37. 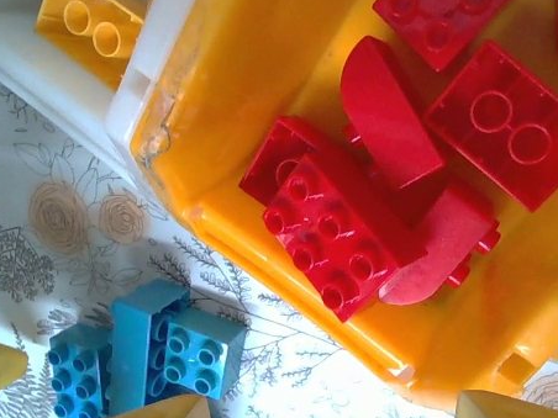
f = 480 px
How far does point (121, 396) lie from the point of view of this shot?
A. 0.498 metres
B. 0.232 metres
B.
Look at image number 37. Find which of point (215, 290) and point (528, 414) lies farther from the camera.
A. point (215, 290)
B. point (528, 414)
A.
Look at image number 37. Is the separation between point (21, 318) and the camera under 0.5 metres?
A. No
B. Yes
B.
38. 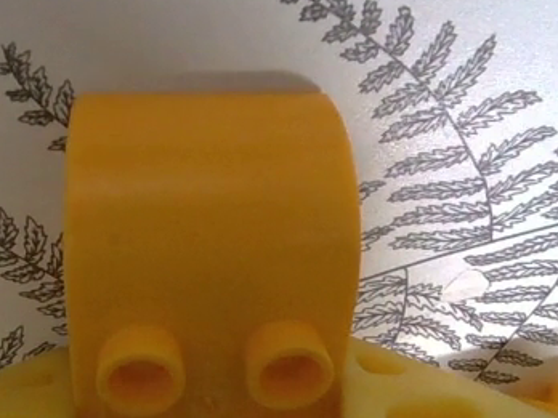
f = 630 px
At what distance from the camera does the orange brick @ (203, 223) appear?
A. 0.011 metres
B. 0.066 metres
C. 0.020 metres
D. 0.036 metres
B.
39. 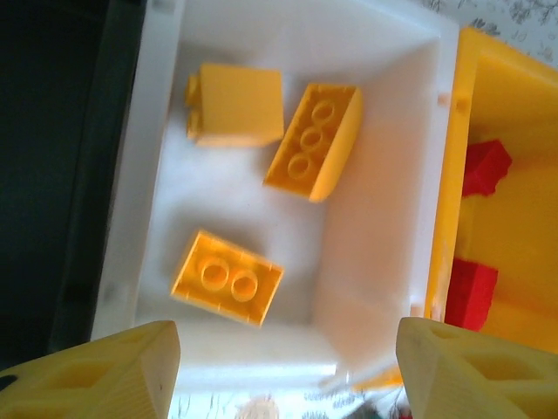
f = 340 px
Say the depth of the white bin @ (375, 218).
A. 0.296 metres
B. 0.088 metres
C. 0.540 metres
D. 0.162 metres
D.
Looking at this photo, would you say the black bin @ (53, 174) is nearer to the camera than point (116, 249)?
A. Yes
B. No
B.
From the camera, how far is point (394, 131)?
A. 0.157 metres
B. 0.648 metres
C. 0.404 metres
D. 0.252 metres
A.
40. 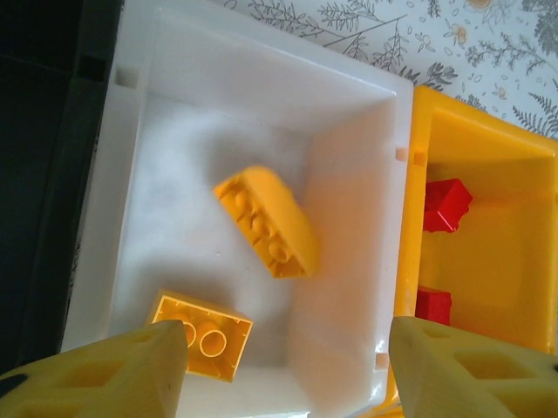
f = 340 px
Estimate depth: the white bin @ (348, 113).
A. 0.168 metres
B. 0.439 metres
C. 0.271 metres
A.
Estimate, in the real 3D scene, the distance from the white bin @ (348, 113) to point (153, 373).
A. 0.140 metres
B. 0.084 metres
A.
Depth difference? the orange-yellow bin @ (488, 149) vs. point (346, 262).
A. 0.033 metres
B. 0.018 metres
A.
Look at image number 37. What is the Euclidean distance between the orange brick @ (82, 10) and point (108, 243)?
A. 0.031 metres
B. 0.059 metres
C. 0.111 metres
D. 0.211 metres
C.
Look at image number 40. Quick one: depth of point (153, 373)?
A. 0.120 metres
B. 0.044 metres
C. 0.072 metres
C.
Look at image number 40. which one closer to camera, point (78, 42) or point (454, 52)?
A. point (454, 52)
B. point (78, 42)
B.
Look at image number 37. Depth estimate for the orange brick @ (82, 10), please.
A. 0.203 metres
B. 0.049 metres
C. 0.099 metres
A.
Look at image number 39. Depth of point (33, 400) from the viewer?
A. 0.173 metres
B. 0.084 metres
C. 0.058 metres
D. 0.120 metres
C.
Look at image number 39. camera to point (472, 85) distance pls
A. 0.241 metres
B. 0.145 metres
B.
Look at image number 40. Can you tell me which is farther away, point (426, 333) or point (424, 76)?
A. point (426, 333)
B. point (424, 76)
B.
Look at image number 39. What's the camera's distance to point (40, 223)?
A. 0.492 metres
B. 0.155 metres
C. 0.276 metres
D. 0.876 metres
B.
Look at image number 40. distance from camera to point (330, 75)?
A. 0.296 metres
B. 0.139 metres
B.
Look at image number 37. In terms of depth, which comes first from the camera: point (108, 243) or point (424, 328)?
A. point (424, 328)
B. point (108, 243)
A.
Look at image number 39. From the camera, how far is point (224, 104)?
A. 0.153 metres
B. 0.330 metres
A.
